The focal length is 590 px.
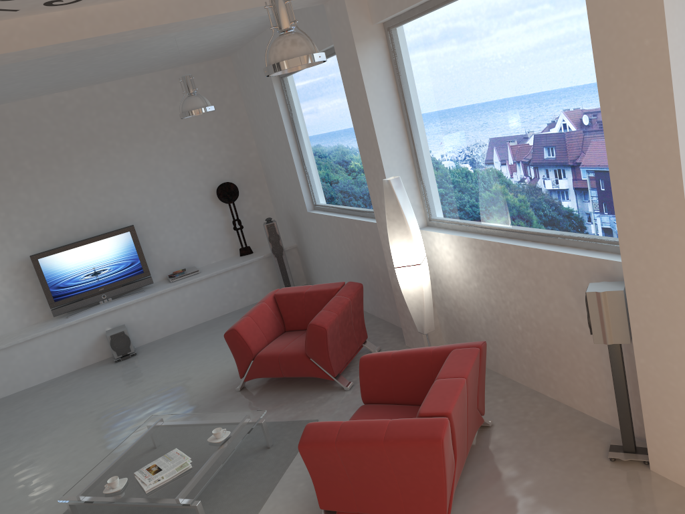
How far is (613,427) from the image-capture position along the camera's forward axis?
12.8ft

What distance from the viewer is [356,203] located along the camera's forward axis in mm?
6760

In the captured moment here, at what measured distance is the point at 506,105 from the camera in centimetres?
403

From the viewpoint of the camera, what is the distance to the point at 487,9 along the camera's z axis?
3.89 meters

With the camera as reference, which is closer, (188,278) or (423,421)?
(423,421)

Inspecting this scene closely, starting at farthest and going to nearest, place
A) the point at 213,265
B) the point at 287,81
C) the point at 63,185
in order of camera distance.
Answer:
the point at 213,265
the point at 63,185
the point at 287,81

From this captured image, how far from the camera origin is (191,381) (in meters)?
6.48

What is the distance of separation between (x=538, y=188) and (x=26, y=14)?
3585 millimetres

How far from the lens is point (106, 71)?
23.5 feet

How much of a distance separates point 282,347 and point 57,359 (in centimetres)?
378

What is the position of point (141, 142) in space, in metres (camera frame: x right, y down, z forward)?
(-2.84, -1.62, 8.37)

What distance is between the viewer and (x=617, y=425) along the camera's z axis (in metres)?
3.89

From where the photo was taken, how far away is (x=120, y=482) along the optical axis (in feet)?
13.8

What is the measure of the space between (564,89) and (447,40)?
1.15 meters

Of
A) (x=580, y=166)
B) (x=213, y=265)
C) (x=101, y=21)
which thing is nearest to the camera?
(x=580, y=166)

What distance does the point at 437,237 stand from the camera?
16.9 ft

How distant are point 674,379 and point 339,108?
4318mm

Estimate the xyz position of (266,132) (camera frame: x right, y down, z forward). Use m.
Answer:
(-1.07, -1.76, 8.38)

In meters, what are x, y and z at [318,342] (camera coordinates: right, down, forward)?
(-0.22, 0.76, 5.29)

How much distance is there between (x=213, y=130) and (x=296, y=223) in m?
1.86

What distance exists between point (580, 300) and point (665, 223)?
1.08m

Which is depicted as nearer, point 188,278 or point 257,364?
point 257,364

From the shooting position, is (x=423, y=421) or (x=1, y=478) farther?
(x=1, y=478)
